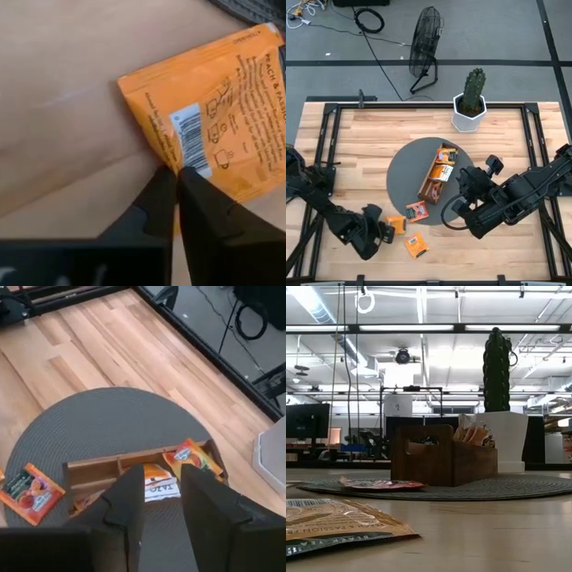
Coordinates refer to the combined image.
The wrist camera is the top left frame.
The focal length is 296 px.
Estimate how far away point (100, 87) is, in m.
0.089
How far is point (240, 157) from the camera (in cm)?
10.9
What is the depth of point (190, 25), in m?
0.101
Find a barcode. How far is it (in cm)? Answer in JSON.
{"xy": [191, 137], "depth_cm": 9.9}
